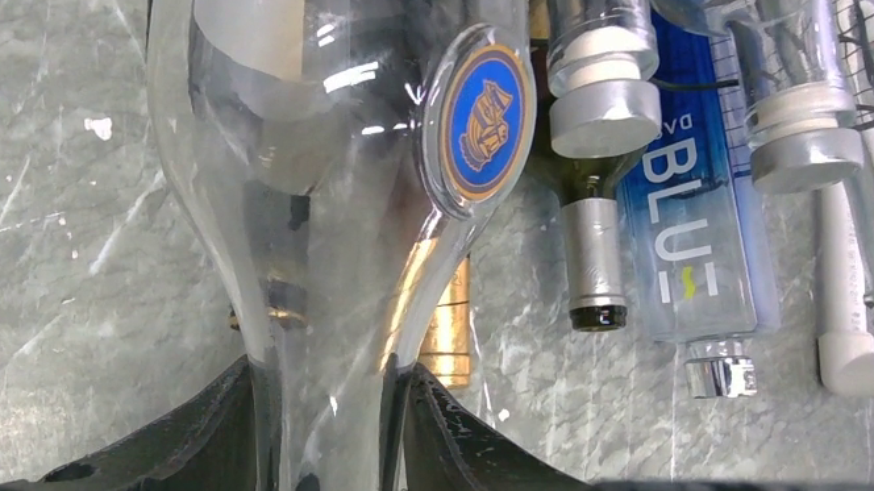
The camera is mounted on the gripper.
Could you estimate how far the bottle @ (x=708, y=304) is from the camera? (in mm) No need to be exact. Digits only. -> 310
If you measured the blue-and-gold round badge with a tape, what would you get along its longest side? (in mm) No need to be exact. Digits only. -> 29
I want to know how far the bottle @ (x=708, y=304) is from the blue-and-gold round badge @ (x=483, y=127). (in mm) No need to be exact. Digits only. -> 263
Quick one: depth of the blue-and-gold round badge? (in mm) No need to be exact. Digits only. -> 110
